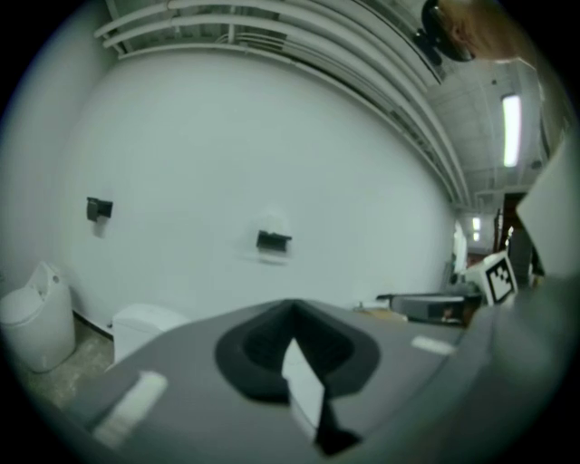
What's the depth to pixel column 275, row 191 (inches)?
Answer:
29.7in
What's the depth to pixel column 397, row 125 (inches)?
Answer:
40.0in
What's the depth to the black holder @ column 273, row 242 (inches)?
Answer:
30.1in
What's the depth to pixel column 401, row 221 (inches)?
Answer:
46.3in
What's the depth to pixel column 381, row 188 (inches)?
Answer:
41.2in
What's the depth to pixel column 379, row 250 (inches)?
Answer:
41.9in
